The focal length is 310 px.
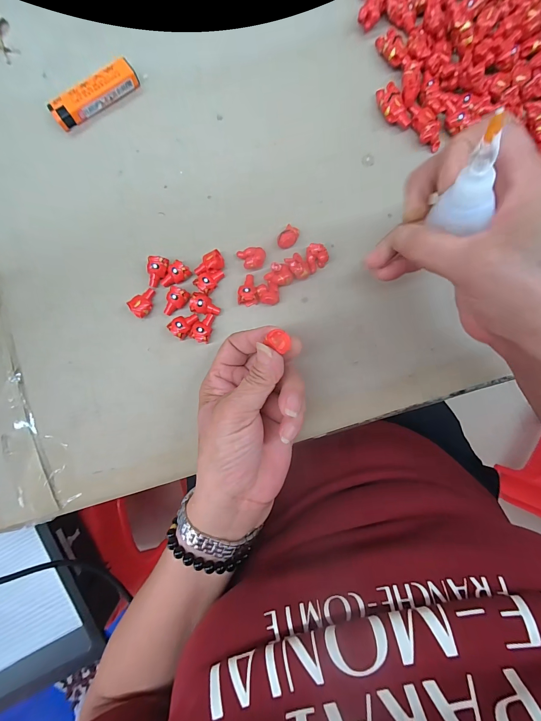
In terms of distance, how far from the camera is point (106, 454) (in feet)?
0.878

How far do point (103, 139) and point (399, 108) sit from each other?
0.259 metres

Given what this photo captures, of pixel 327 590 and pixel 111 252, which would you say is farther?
pixel 111 252

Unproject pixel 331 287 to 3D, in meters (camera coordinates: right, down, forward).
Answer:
(0.052, -0.063, 0.265)

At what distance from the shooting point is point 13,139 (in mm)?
273

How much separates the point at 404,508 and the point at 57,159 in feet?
1.354

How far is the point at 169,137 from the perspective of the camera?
0.274m

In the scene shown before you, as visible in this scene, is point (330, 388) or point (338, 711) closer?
point (338, 711)

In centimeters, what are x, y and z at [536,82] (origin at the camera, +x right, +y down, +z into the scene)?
(22.3, -23.3, 25.8)

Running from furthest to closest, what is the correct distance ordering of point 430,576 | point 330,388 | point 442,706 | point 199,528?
point 330,388
point 199,528
point 430,576
point 442,706

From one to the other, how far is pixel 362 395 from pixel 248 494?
12.8 centimetres

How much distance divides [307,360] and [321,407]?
4.3cm

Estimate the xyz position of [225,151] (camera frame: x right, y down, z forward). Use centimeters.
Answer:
(-4.0, -18.8, 27.6)

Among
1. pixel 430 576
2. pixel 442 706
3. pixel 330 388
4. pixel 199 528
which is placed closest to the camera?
pixel 442 706

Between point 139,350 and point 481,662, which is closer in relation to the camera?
point 481,662

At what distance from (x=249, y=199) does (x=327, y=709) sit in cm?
34.0

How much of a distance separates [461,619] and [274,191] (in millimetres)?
320

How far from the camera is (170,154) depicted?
272mm

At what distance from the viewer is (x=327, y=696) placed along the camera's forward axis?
0.149m

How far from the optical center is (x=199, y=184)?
274mm

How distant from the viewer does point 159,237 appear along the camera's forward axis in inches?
10.59

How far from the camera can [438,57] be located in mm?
261

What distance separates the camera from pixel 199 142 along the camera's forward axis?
0.902 ft
